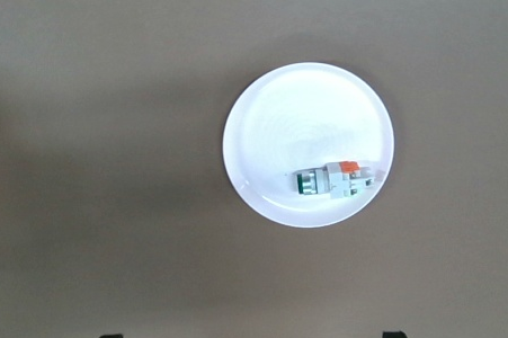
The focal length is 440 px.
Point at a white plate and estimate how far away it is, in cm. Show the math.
Pixel: (309, 115)
Edges: (223, 145), (393, 145)
Size in the image = 393 - 223 = 170 px
Physical size ≈ 18.6 cm
Distance = focal length × physical size / size in the image = 440 × 18.6 / 170 = 48.1 cm
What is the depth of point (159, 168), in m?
0.501
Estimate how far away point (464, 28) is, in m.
0.443
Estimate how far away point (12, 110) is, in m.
0.482
